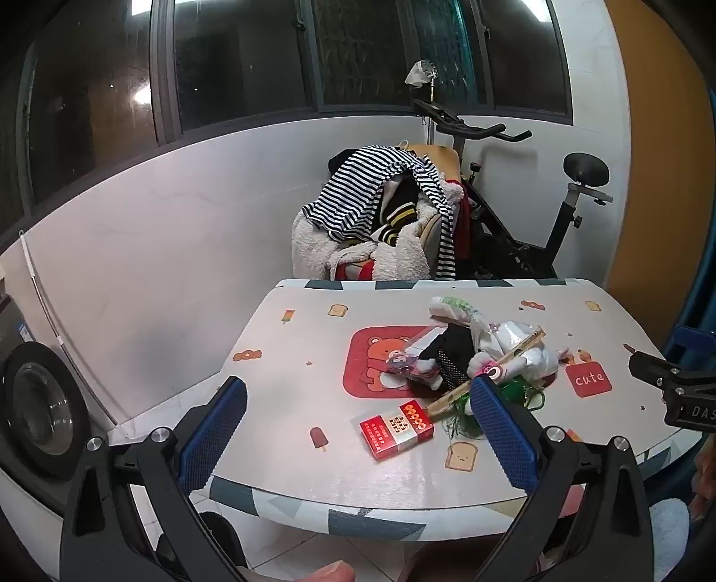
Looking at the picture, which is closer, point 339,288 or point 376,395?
point 376,395

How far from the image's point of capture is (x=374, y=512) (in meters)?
0.263

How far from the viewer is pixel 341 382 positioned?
1.491 feet

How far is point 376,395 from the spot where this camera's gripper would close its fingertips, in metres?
0.318

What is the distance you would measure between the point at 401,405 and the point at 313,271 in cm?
76.4

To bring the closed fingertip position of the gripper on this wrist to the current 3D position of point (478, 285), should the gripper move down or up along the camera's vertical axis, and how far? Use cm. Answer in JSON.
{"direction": "up", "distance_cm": 6.6}

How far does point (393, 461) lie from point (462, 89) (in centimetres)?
197.5

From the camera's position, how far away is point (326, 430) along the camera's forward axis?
0.376m

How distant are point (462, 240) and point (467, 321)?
666 millimetres

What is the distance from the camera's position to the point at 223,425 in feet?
0.287

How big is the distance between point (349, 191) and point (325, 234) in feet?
0.617

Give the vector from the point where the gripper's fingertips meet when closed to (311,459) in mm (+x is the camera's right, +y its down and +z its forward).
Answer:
(-62, 190, 205)

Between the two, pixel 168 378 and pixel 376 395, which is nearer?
pixel 376 395

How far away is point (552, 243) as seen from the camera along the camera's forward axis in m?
0.924

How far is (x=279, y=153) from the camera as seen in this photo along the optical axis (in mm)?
1006

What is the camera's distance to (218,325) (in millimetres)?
1124

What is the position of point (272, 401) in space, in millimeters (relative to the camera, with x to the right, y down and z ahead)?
(-140, 174, 427)

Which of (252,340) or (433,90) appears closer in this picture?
(252,340)

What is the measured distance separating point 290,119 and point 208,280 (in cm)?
77.9

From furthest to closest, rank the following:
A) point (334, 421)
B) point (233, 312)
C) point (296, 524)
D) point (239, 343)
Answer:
point (233, 312), point (239, 343), point (334, 421), point (296, 524)

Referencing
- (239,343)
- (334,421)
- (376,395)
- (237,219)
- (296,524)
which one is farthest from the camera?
(237,219)

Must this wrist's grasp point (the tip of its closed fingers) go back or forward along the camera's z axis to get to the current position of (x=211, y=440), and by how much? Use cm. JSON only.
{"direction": "back", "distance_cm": 5.3}

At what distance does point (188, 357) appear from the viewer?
1068 mm

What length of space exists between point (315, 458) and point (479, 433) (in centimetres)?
23.6

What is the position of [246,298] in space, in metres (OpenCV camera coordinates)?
(-0.492, 0.003, 1.169)

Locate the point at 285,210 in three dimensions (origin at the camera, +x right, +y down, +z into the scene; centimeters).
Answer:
(-30.8, -38.2, 113.0)

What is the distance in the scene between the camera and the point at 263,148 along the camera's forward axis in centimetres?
95.4
